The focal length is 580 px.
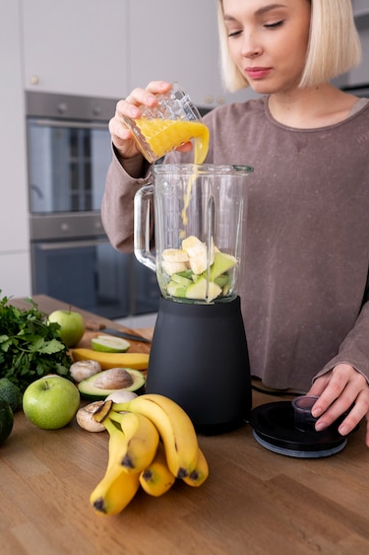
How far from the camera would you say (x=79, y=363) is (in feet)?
3.35

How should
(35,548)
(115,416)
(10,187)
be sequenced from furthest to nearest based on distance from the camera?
(10,187) > (115,416) > (35,548)

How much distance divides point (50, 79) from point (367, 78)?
6.13ft

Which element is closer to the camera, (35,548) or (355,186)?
(35,548)

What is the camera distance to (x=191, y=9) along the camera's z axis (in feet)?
9.90

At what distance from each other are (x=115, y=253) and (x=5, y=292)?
629mm

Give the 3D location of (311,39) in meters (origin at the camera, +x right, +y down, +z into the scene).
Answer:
(0.22, -0.42, 1.03)

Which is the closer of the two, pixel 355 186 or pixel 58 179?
pixel 355 186

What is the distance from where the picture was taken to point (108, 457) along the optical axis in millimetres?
759

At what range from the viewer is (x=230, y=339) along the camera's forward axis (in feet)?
2.64

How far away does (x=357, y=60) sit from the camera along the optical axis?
3.66 ft

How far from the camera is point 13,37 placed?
2.48m

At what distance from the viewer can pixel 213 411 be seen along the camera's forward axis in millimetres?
802

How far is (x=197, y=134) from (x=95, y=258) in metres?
2.11

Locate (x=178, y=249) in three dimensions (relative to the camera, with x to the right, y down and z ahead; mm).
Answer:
(-9, -40, 856)

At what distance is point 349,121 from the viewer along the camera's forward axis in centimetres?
113

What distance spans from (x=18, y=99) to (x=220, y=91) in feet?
3.92

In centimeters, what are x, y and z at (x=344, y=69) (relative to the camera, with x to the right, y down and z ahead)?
(31, -40, 112)

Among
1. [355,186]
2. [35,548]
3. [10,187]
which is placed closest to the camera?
[35,548]

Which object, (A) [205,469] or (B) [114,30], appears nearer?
(A) [205,469]

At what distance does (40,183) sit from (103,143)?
414 millimetres

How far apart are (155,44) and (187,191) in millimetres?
2329

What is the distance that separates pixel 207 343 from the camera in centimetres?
79
